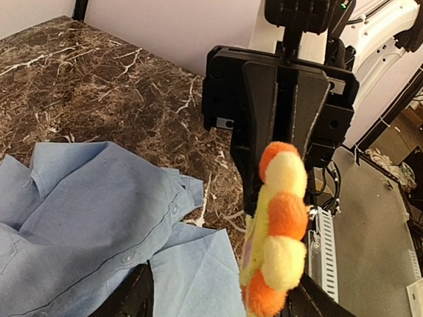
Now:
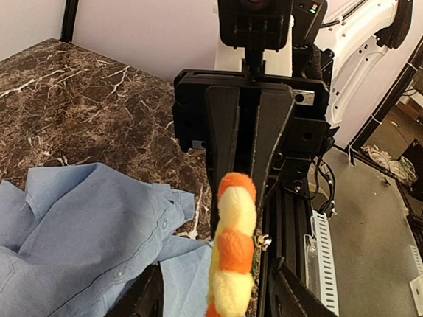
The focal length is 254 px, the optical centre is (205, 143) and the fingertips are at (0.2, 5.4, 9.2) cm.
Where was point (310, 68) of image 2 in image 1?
[333, 63]
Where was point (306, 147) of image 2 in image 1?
[331, 135]
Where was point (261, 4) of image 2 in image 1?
out of view
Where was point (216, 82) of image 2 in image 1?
[253, 59]
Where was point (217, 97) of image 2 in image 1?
[255, 72]
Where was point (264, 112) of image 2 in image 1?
[302, 91]
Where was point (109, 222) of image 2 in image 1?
[120, 203]
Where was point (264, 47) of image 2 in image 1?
[307, 29]
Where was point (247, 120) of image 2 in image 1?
[281, 100]
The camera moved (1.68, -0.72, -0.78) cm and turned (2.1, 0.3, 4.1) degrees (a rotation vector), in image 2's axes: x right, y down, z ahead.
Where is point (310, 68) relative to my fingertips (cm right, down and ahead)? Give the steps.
Match in image 1: (333, 63)
Lens distortion: too large to triangulate
Estimated depth ≈ 22.9 cm
Right of the camera ≈ 10.4 cm
Down from the camera ≈ -7.4 cm
Offset = (right, down, depth) - fingertips = (10.4, -7.4, 22.9) - (0.2, 5.4, 9.2) = (10.2, -12.8, 13.7) cm
Between the fingers? no
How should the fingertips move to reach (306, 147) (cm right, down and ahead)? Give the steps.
Match in image 1: (331, 135)
Lens distortion: too large to triangulate
Estimated depth ≈ 16.0 cm
Right of the camera ≈ 6.7 cm
Down from the camera ≈ 0.3 cm
Offset = (right, down, depth) - fingertips = (6.7, 0.3, 16.0) - (0.2, 5.4, 9.2) = (6.5, -5.1, 6.8) cm
Between the fingers? no
